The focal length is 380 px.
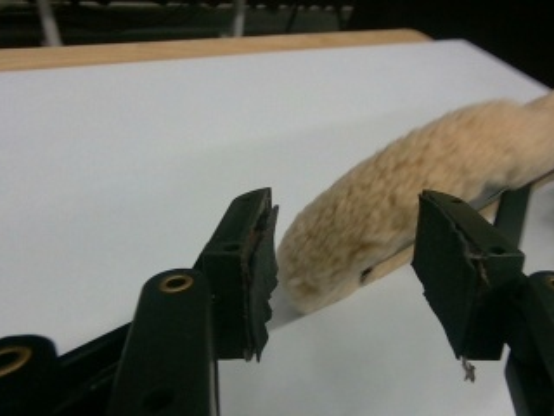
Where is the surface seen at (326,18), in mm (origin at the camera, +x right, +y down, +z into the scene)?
(278, -1059, 2076)

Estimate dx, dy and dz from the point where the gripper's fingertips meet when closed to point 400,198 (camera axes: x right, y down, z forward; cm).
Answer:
(2.8, -0.6, 3.3)

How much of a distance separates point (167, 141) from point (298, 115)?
0.397 feet

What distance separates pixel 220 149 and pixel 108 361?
0.755 feet

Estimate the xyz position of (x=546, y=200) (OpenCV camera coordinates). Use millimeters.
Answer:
(242, -7, 315)

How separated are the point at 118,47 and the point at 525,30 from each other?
83.6 centimetres

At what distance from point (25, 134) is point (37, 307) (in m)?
0.139

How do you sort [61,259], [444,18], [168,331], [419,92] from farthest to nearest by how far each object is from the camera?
[444,18], [419,92], [61,259], [168,331]

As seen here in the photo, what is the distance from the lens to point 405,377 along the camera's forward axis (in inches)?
7.24

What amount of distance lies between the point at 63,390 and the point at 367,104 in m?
0.370

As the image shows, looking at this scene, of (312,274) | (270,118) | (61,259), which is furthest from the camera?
(270,118)

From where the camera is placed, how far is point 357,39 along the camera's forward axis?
533mm

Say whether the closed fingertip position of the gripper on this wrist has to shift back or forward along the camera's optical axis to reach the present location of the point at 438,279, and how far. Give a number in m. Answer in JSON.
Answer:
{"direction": "back", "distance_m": 0.022}

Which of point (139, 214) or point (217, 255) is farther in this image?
point (139, 214)

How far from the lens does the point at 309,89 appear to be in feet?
1.262

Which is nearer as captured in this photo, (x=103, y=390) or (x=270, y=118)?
(x=103, y=390)

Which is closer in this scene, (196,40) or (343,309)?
(343,309)

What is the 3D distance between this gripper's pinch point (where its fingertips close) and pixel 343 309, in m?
0.112

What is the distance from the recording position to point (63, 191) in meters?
0.236

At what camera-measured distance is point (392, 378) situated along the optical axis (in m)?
0.183

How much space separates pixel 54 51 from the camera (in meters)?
0.365

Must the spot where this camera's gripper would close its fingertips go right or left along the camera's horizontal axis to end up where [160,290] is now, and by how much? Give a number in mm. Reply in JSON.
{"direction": "left", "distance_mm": 42}

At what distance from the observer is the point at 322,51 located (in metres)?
0.468

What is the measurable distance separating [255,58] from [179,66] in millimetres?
89

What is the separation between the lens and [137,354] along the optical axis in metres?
0.059

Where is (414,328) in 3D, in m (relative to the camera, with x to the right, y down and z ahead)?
(0.077, 0.068, 0.204)

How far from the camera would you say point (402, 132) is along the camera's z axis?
354mm
